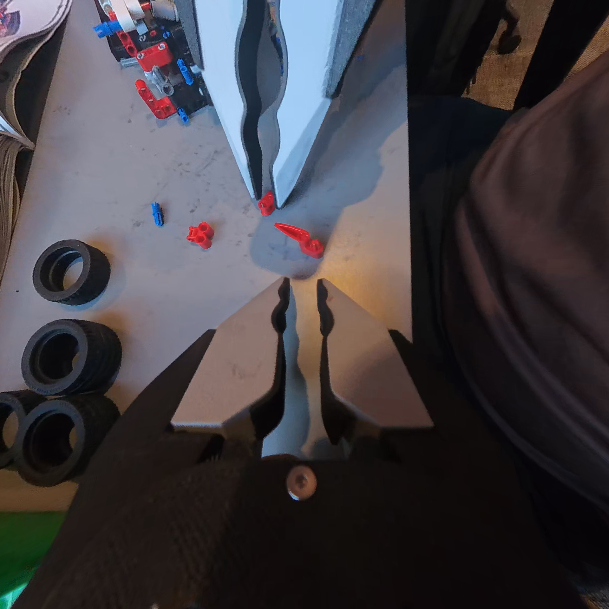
Q: Which is closer to the camera if you compare point x=80, y=422 and point x=173, y=382?
A: Point x=173, y=382.
Q: What's the distance from my viewpoint to point x=324, y=362? Measure in inches.
A: 3.2 inches.
Q: Check whether the distance from the camera to point x=470, y=49 exceeds 11 inches.
A: Yes.
Q: how far away is point x=378, y=32 from the camera in this shot
Measure in inches.
A: 7.5 inches.
Q: Work out how far point x=336, y=403 is from the camera's viewpoint. Measure in inches.
A: 2.7 inches.
Q: Please tell me the depth of point x=189, y=208 as seen from the camera. Measure in inches.
A: 7.1 inches.
